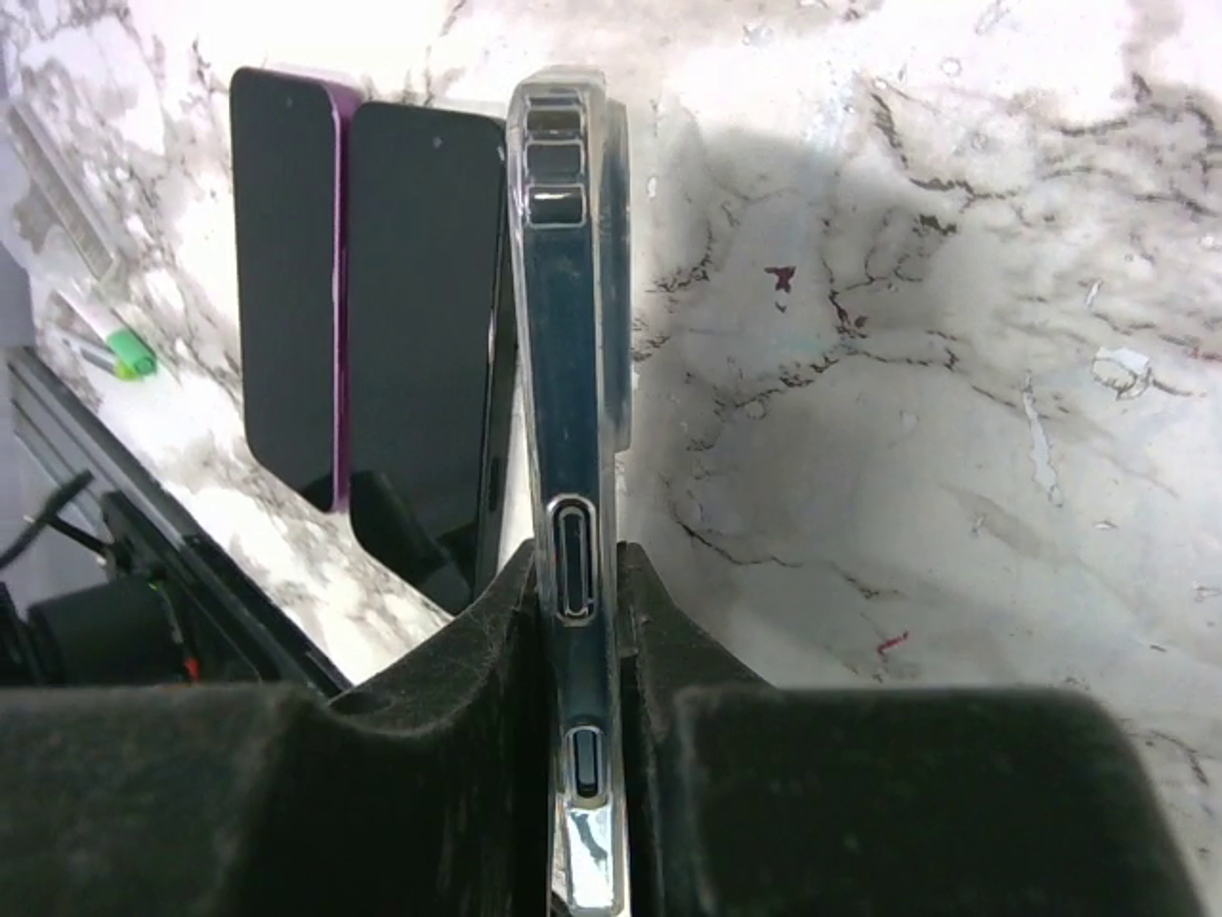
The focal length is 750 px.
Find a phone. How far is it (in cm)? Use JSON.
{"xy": [291, 119], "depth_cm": 23.3}
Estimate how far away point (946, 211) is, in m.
0.130
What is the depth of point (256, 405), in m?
0.294
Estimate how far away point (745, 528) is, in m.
0.170
